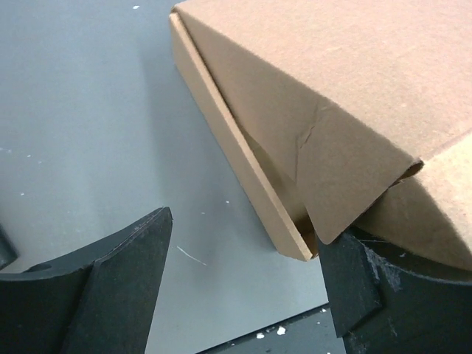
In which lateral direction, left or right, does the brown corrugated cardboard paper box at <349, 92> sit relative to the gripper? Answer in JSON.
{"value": "right"}
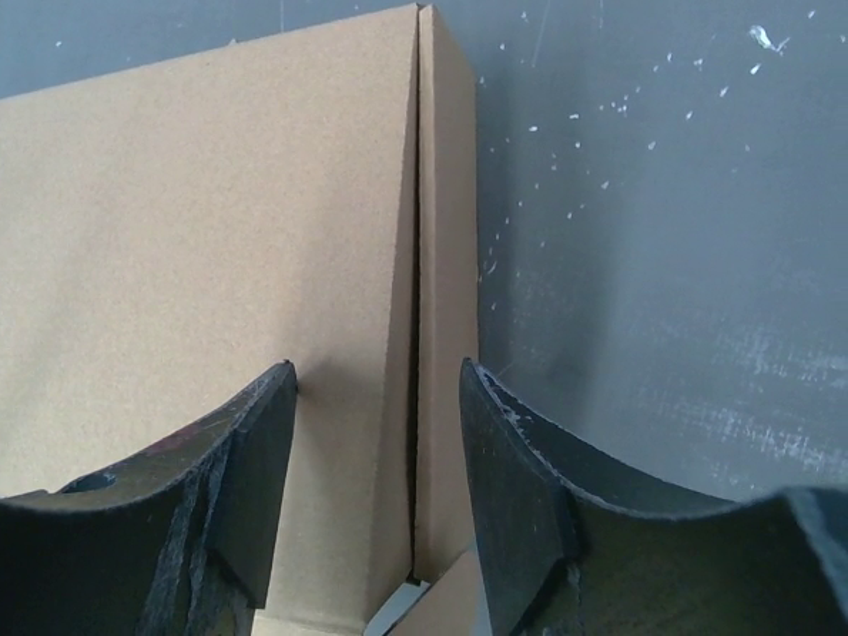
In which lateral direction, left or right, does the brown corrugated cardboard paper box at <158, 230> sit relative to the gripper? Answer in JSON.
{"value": "left"}
